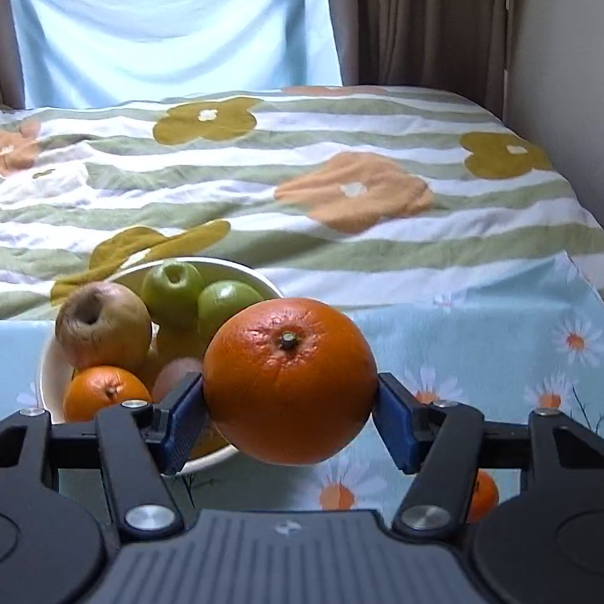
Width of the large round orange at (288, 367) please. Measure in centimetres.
5 cm or so.
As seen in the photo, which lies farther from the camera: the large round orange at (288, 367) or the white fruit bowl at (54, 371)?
The white fruit bowl is more distant.
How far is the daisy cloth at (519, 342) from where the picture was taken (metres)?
It's 0.35 m away.
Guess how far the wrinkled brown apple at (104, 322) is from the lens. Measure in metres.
I'd estimate 0.30 m.
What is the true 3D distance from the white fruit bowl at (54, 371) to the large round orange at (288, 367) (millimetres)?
268 mm
